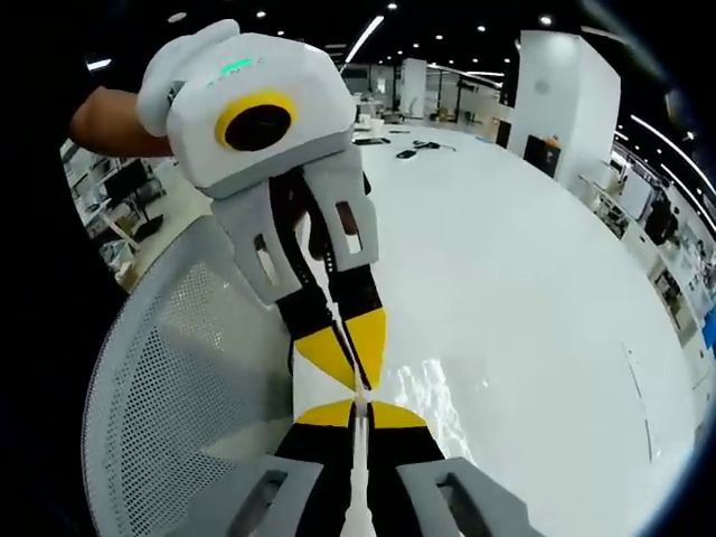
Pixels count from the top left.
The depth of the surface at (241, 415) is 0.186 m.
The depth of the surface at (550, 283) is 0.339 m.
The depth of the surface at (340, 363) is 0.127 m.
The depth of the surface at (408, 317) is 0.293 m.
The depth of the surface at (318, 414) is 0.092 m.
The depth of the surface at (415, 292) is 0.321 m.
